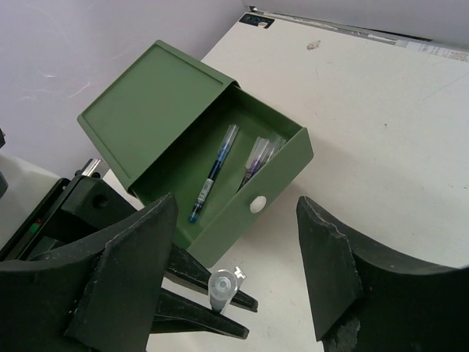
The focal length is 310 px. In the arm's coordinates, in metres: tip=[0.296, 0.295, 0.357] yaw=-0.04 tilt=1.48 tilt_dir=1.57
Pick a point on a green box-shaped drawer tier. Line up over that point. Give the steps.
Green box-shaped drawer tier: pixel (158, 125)
Where the gripper would land: (338, 309)
Gap right in the picture ≈ -0.163 m
Gap up in the picture ≈ 0.193 m
Picture right, in the arm's axes = (cos(yaw), sin(yaw)) = (cos(-0.04), sin(-0.04)) = (0.999, -0.040)
Picture up, in the arm's axes = (-sin(yaw), cos(yaw)) = (0.040, 0.999)
Move = gap right × picture right + gap up × picture up = -0.163 × (0.999, -0.040) + 0.193 × (0.040, 0.999) = (-0.155, 0.199) m
Target = tip + move = (0.296, 0.295) + (-0.155, 0.199) = (0.141, 0.494) m
Distance to move = √((-0.155)² + 0.199²) = 0.252 m
Lined up before moving (within 0.02 m)? 0.252 ≥ 0.02, so no
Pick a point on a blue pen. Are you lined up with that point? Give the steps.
Blue pen: pixel (232, 130)
Where the gripper would land: (338, 309)
Gap right in the picture ≈ -0.086 m
Gap up in the picture ≈ 0.206 m
Picture right, in the arm's axes = (cos(yaw), sin(yaw)) = (cos(-0.04), sin(-0.04)) = (0.999, -0.040)
Picture up, in the arm's axes = (-sin(yaw), cos(yaw)) = (0.040, 0.999)
Move = gap right × picture right + gap up × picture up = -0.086 × (0.999, -0.040) + 0.206 × (0.040, 0.999) = (-0.078, 0.209) m
Target = tip + move = (0.296, 0.295) + (-0.078, 0.209) = (0.218, 0.504) m
Distance to move = √((-0.078)² + 0.209²) = 0.223 m
Lined up (within 0.02 m)? 0.223 ≥ 0.02, so no
